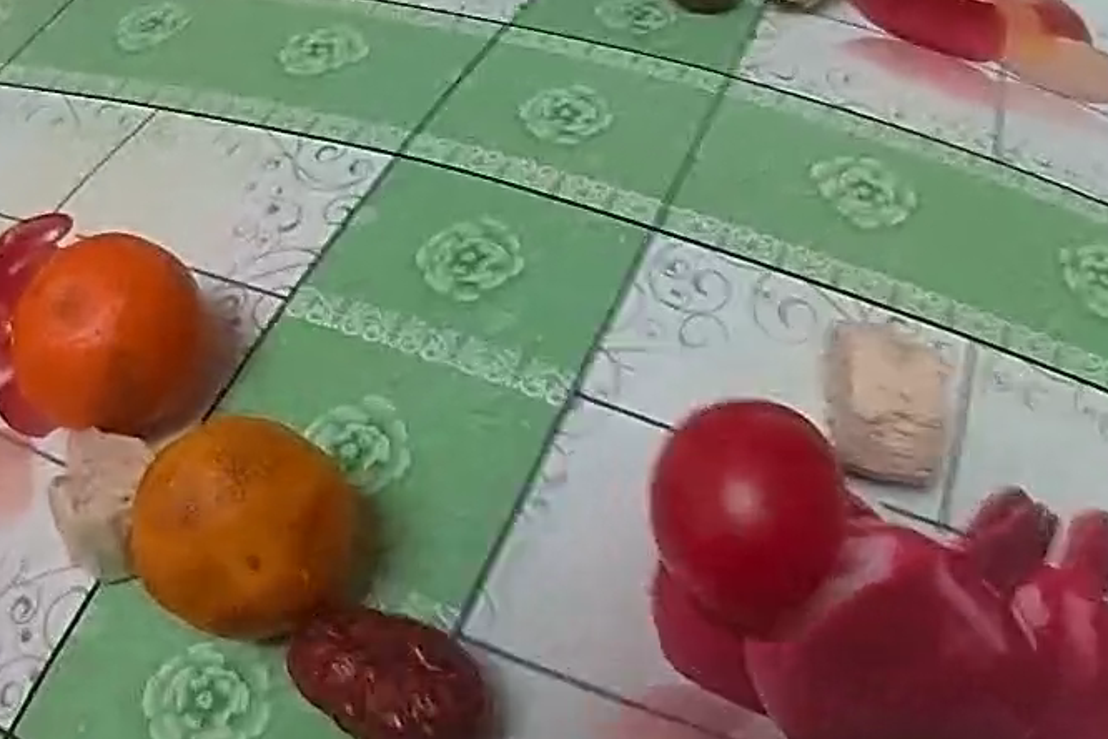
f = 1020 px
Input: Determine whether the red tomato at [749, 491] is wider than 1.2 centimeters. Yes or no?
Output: Yes.
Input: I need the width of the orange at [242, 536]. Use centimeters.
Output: That'd be about 3.2 centimeters.
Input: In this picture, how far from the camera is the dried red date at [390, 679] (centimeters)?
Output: 13.3 centimeters, roughly.
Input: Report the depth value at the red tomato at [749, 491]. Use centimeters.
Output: The camera is 13.6 centimeters from the red tomato at [749, 491].
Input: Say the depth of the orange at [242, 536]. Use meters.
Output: The camera is 0.132 meters from the orange at [242, 536].
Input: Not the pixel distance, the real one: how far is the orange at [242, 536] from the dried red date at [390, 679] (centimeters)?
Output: Around 2.7 centimeters.
